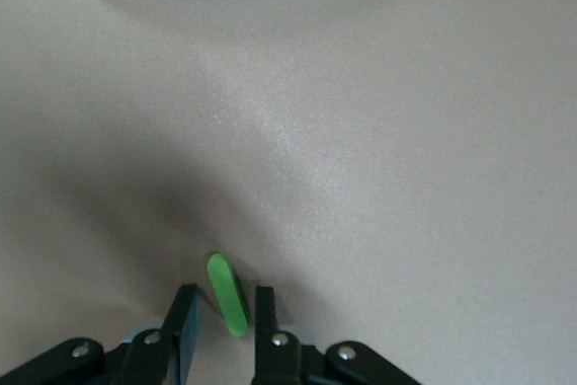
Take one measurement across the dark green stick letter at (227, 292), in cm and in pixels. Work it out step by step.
Real span: about 3.4 cm
Endpoints: (214, 254), (243, 334)
Span in pixels = sqrt((243 - 214)^2 + (334 - 254)^2) = 85 px
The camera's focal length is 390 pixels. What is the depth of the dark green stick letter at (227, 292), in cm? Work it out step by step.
Depth = focal length * real span / span in pixels = 390 * 3.4 / 85 = 15.6 cm
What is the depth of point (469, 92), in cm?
16.8
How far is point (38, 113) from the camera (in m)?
0.152
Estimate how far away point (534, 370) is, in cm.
17.4
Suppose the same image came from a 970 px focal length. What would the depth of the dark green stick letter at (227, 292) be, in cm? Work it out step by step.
Depth = focal length * real span / span in pixels = 970 * 3.4 / 85 = 38.8 cm
